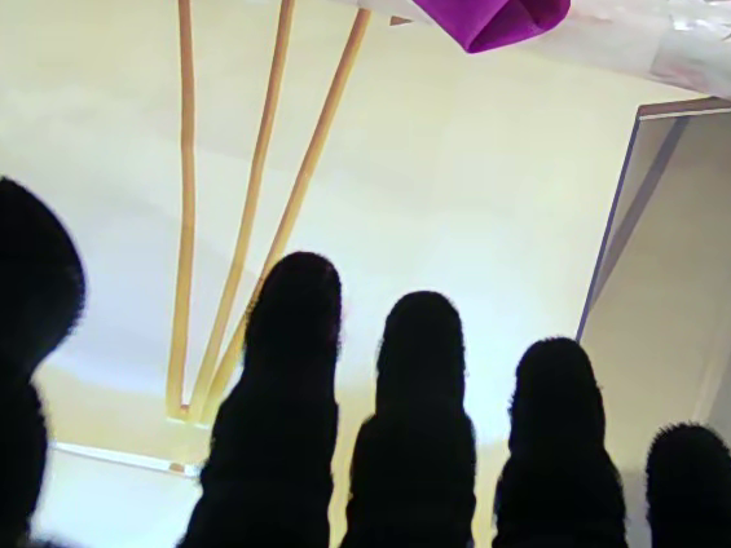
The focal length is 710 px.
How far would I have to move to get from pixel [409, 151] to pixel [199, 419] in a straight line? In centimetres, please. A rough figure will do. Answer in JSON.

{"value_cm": 30}

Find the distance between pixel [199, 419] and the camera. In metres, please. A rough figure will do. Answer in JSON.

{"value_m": 0.62}

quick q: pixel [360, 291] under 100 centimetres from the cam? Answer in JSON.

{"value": true}

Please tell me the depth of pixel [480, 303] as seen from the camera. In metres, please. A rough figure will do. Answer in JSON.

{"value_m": 0.60}

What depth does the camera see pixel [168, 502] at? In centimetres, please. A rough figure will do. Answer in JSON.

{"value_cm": 61}

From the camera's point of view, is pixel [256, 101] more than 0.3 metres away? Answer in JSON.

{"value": true}

